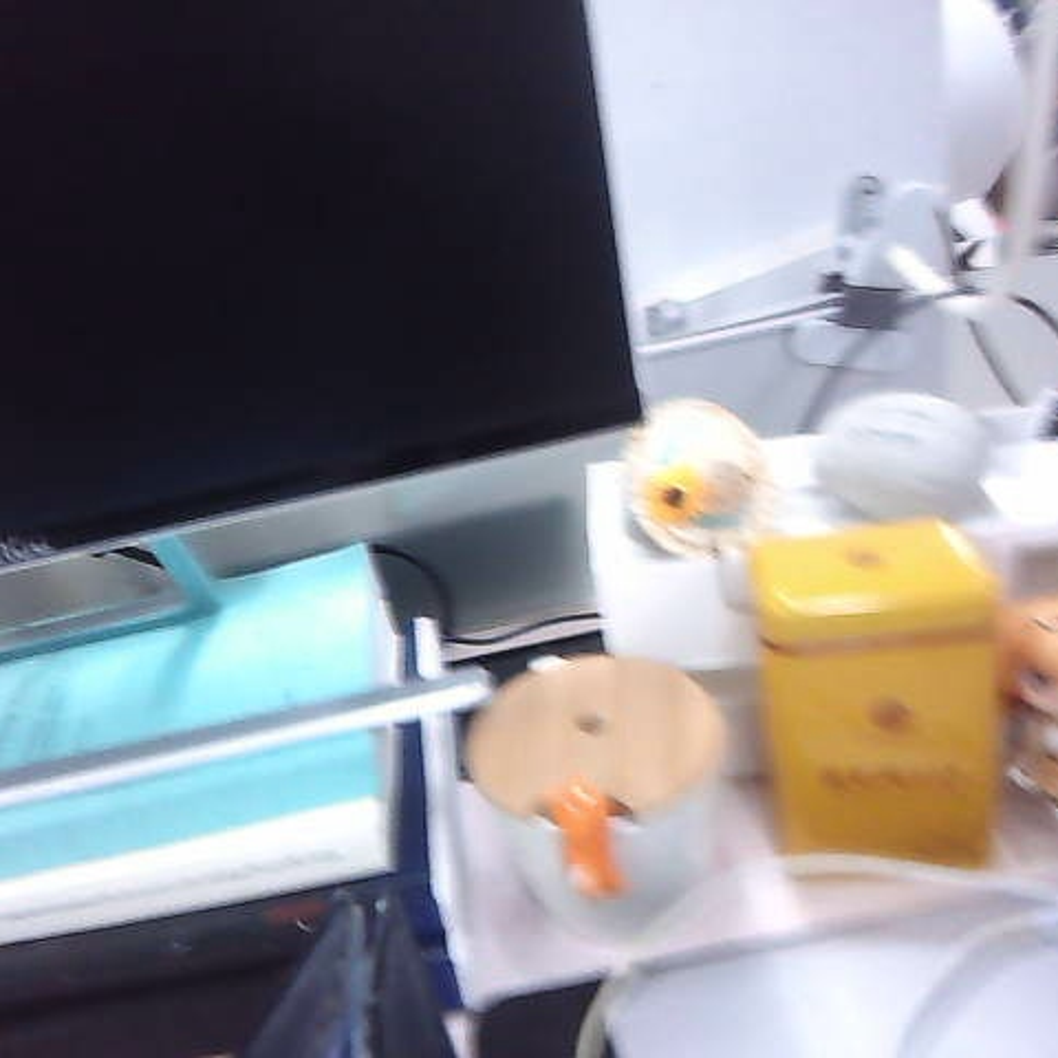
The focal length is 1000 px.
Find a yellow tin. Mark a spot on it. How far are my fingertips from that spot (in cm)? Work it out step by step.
Where the fingertips would meet: at (375, 916), depth ~ 9.6 cm
Yellow tin: at (876, 611), depth ~ 36.6 cm
Ahead = object depth - fingertip depth = 36.6 - 9.6 = 27.0 cm
Right of the fingertips ~ 15.7 cm
Down from the fingertips ~ -0.6 cm
Total distance = sqrt(ahead**2 + right**2 + down**2) = sqrt(27.0**2 + 15.7**2 + (-0.6)**2) = 31.2 cm
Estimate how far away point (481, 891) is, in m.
0.453
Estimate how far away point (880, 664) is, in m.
0.375
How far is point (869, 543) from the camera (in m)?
0.397
